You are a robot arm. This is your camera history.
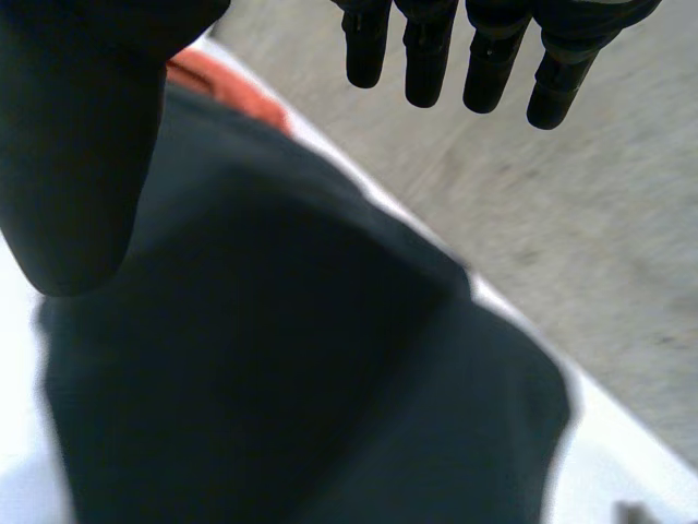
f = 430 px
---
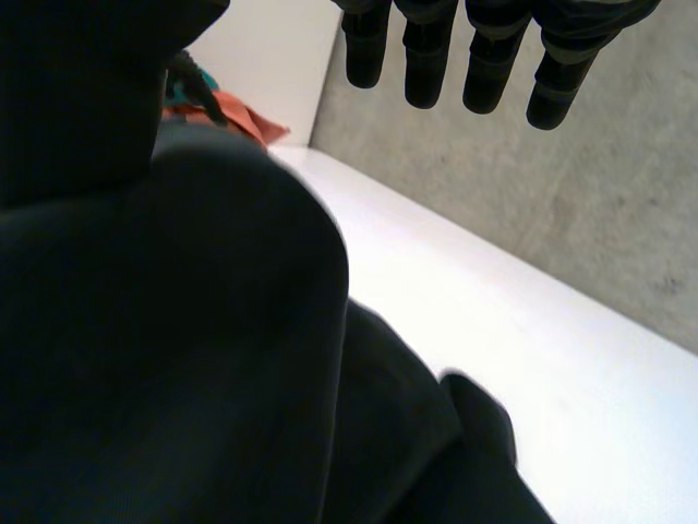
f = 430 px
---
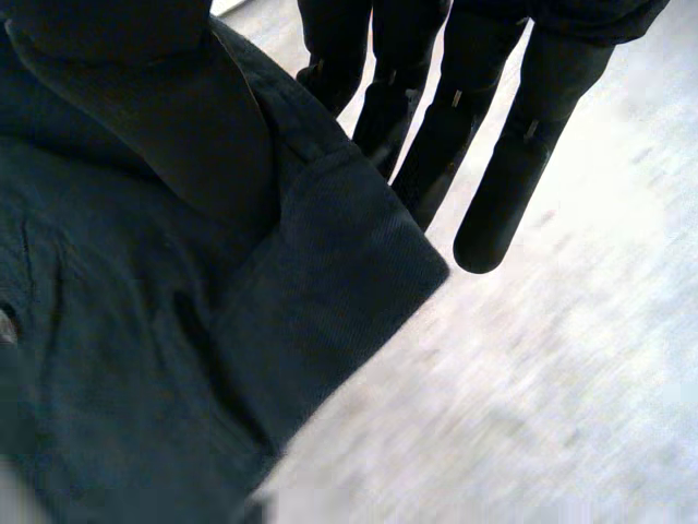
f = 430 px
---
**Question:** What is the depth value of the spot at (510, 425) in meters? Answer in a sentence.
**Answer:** In camera coordinates, the spot at (510, 425) has a depth of 0.506 metres.

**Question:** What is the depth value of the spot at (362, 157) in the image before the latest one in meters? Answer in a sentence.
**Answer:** The spot at (362, 157) in the image before the latest one lies at roughly 0.966 metres from the camera.

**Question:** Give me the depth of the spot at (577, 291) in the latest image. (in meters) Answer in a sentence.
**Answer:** The picture puts the spot at (577, 291) in the latest image at a depth of 0.570 metres.

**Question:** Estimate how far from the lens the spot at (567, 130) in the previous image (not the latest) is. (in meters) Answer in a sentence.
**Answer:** Seen from the camera, the spot at (567, 130) in the previous image (not the latest) lies at a depth of 0.670 metres.

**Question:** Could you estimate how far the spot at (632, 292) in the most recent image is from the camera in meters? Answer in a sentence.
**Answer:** Seen from the camera, the spot at (632, 292) in the most recent image lies at a depth of 0.565 metres.

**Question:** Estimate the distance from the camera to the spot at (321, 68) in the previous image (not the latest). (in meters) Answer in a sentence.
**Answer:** The spot at (321, 68) in the previous image (not the latest) sits 0.973 metres from the camera.

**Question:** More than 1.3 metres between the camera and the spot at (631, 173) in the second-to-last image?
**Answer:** no

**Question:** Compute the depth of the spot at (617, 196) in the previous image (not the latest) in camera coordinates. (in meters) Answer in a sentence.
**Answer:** The depth of the spot at (617, 196) in the previous image (not the latest) is 0.637 metres.

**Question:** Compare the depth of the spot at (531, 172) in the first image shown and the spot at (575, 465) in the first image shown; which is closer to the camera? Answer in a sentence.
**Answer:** Of the spot at (531, 172) in the first image shown and the spot at (575, 465) in the first image shown, the one in front from the camera's view is the spot at (575, 465) in the first image shown.

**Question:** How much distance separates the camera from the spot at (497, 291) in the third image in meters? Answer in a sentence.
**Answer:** The picture puts the spot at (497, 291) in the third image at a depth of 0.573 metres.

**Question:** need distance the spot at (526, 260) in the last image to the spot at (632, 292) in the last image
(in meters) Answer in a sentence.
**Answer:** The distance from the spot at (526, 260) in the last image to the spot at (632, 292) in the last image is 0.141 metres.

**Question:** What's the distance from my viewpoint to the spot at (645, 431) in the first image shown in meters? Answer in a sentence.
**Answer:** The spot at (645, 431) in the first image shown appears at a camera distance of 0.575 metres.

